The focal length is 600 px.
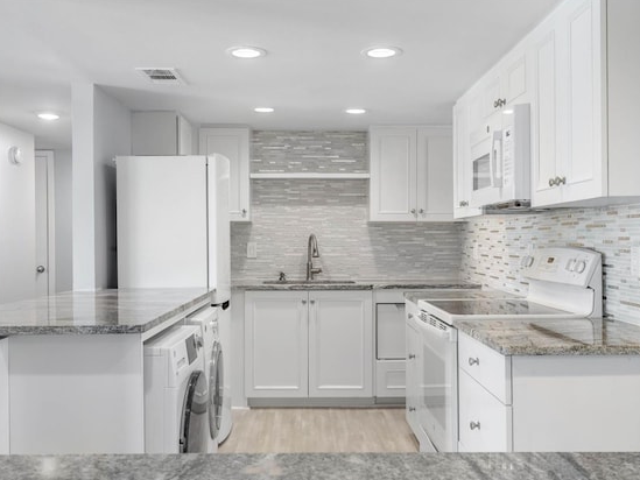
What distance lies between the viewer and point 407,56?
301 cm

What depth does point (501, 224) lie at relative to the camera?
3.97m

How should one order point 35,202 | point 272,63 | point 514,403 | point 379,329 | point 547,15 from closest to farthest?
point 514,403 < point 547,15 < point 272,63 < point 379,329 < point 35,202

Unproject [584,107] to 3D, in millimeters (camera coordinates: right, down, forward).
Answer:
(957, -479, 2194)

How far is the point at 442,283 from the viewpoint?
4531 millimetres

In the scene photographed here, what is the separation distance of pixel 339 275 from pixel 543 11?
2.95m

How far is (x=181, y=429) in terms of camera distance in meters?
2.31

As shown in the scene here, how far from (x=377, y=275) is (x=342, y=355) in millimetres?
844

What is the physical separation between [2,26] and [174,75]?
0.92 m

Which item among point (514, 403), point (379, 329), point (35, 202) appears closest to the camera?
point (514, 403)

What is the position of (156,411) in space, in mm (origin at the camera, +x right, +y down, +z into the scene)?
(-611, 644, 2221)

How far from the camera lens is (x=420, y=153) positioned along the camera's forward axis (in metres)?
4.72

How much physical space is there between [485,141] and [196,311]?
1.73 m

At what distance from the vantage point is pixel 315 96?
3.80m

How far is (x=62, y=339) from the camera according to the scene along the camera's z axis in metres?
2.15

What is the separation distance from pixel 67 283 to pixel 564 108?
17.8 feet

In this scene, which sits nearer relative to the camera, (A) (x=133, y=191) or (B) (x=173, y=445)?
(B) (x=173, y=445)

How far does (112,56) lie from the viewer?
295 centimetres

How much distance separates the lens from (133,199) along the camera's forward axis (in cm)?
361

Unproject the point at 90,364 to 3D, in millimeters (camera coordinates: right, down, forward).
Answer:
(-838, 453, 2159)

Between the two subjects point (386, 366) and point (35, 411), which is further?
point (386, 366)

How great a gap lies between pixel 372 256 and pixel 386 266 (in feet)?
0.46
